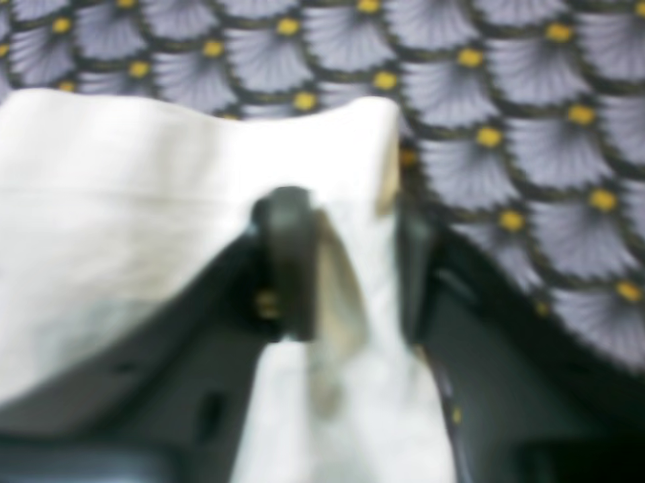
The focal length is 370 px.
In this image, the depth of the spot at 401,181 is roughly 113 millimetres.
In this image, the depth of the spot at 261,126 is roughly 124 millimetres.
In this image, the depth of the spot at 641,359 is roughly 98 millimetres.
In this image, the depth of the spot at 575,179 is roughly 105 millimetres.
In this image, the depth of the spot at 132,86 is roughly 137 millimetres.
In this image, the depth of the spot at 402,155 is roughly 116 millimetres.
